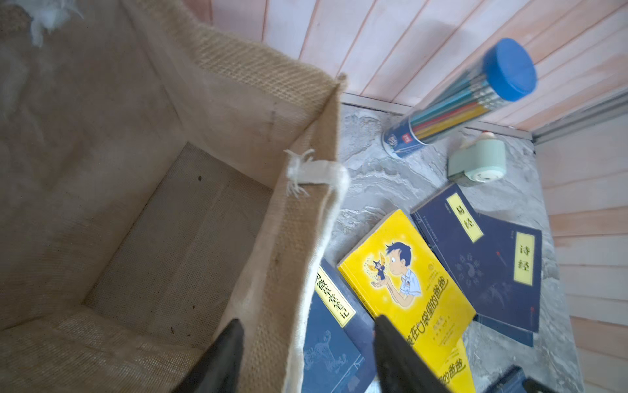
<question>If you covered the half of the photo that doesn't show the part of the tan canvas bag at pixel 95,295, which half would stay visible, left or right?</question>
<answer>Left.</answer>
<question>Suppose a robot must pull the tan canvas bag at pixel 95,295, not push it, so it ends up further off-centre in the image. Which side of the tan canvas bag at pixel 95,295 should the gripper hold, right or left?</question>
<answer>Left.</answer>
